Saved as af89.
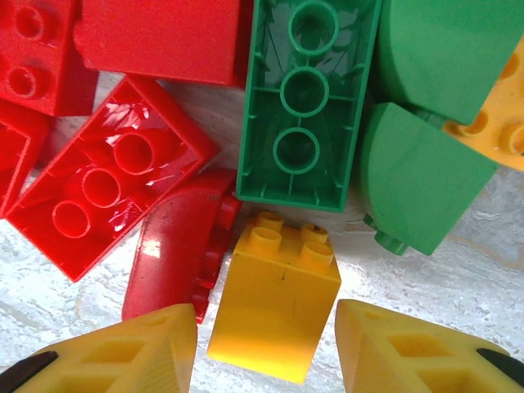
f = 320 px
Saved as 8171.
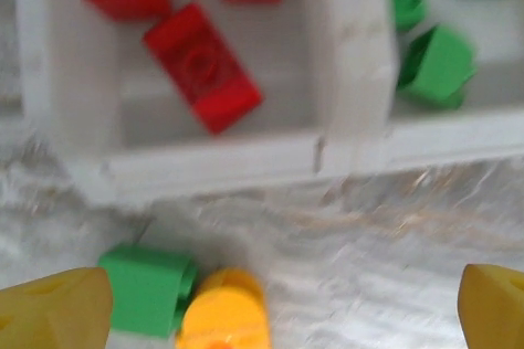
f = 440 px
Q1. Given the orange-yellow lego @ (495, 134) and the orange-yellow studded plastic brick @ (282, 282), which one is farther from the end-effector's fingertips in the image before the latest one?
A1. orange-yellow lego

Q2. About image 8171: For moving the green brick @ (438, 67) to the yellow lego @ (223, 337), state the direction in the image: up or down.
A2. down

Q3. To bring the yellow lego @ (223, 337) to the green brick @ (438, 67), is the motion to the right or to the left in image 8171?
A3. right

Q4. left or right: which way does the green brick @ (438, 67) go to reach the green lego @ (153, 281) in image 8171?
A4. left

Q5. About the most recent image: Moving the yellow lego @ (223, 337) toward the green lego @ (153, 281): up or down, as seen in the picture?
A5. up

